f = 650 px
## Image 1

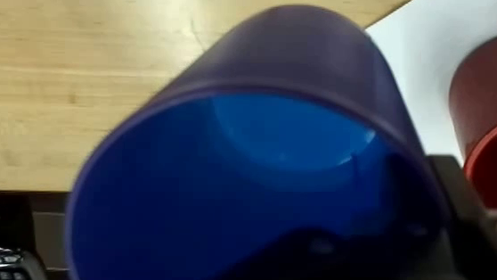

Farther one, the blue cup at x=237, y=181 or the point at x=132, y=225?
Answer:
The blue cup at x=237, y=181
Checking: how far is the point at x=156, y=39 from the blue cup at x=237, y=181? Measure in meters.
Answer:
Approximately 0.195 metres
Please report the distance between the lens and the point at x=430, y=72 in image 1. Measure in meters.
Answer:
Approximately 0.378 metres
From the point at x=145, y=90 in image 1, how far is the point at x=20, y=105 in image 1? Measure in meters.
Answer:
Approximately 0.080 metres
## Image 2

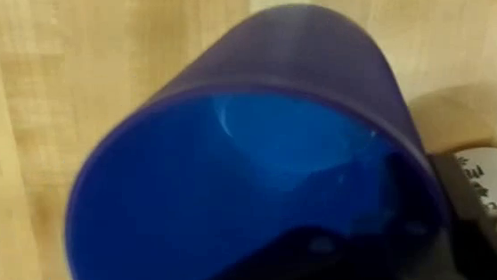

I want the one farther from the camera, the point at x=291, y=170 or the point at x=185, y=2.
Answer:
The point at x=185, y=2
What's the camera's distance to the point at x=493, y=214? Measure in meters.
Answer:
Approximately 0.130 metres
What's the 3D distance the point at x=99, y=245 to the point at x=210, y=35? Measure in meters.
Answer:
Approximately 0.159 metres
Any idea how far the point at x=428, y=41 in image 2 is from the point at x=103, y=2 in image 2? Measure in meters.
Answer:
Approximately 0.146 metres
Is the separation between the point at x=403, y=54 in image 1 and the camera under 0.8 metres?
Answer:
Yes
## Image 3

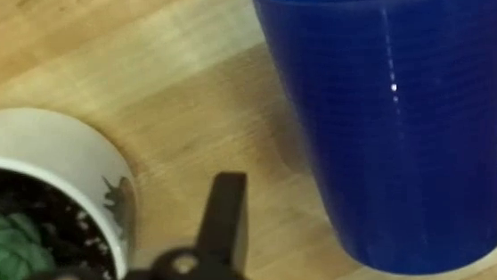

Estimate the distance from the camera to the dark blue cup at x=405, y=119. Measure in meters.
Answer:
Approximately 0.170 metres
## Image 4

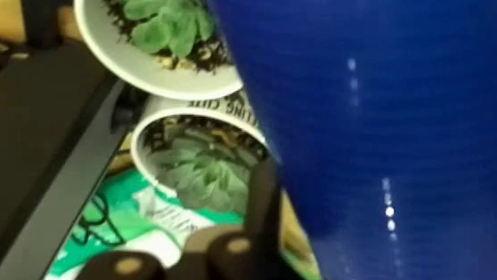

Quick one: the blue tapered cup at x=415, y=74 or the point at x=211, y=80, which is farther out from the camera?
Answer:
The point at x=211, y=80
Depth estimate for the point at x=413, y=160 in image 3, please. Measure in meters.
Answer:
Approximately 0.177 metres
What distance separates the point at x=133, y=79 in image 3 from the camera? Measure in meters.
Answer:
Approximately 0.245 metres
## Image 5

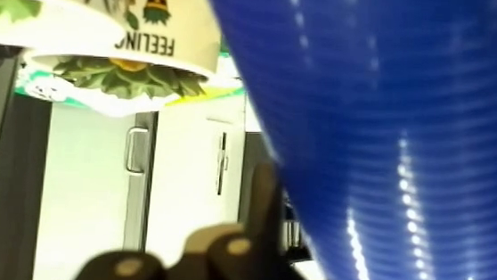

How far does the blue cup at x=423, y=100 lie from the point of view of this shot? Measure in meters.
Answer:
Approximately 0.096 metres
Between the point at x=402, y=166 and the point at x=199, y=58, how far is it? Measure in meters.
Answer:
Approximately 0.171 metres
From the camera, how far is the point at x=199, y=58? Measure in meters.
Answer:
Approximately 0.267 metres
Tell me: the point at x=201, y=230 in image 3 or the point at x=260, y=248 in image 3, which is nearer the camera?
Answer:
The point at x=201, y=230 in image 3
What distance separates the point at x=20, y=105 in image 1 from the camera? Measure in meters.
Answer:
Approximately 0.421 metres
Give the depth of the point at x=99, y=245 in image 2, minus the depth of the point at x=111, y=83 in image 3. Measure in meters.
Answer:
-0.099 metres
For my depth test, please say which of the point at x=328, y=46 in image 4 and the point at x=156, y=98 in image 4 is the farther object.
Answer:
The point at x=156, y=98 in image 4
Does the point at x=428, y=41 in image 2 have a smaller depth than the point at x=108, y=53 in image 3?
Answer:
No
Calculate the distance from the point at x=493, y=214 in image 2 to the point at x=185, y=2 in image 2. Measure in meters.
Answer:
Approximately 0.183 metres
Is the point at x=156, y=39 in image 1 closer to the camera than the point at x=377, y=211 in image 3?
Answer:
No
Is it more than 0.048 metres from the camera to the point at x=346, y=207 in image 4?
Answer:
Yes
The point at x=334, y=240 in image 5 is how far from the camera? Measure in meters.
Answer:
Approximately 0.131 metres
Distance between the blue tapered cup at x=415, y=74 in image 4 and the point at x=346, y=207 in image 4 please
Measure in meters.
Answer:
Approximately 0.035 metres
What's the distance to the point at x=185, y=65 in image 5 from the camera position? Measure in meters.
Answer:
Approximately 0.261 metres
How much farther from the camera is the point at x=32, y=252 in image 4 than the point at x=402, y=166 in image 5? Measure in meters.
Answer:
0.176 metres
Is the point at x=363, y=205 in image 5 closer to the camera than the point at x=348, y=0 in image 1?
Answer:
Yes
